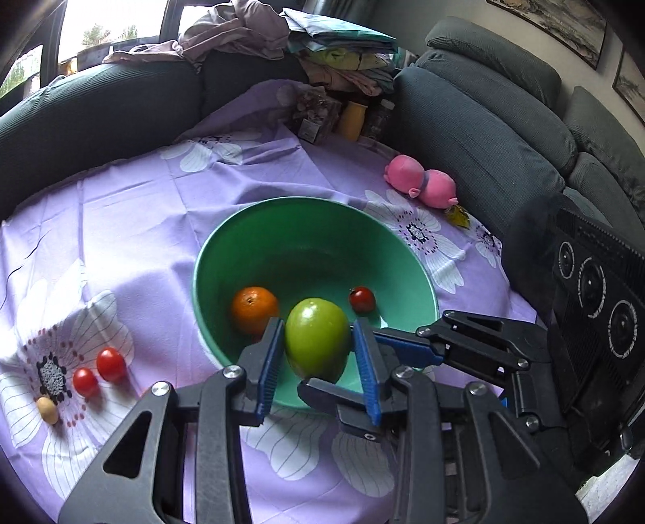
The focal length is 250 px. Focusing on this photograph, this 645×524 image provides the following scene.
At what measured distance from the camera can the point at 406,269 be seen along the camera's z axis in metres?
0.25

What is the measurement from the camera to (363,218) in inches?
10.58

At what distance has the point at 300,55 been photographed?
1.592 feet

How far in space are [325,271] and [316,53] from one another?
0.55 meters

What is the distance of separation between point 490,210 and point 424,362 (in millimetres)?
618

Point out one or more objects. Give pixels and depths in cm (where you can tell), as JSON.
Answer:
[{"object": "round green plastic bowl", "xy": [405, 252], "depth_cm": 25.1}, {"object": "small red cherry tomato", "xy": [362, 299], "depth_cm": 26.0}, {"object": "purple flowered cloth", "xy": [133, 226], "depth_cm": 25.4}, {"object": "smooth green oval fruit", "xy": [317, 339], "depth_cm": 10.4}, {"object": "small tan round fruit", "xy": [47, 410]}, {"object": "orange tangerine", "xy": [254, 308], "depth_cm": 20.0}]

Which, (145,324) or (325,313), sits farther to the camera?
(145,324)

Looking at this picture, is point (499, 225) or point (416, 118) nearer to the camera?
point (499, 225)

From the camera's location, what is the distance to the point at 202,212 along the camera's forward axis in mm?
282

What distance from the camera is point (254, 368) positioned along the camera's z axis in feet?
0.26

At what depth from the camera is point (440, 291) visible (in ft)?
1.13

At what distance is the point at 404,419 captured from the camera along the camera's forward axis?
0.07 metres

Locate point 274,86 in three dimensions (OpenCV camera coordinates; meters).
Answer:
(-0.114, -0.406, 0.454)

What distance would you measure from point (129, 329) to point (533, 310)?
30.77 inches

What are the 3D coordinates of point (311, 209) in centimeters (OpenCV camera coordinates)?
(-1.4, -5.9, 26.8)

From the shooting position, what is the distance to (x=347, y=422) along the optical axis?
8.1 cm

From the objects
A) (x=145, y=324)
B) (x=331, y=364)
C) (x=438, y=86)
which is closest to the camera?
(x=331, y=364)

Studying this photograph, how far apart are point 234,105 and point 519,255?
0.74 metres
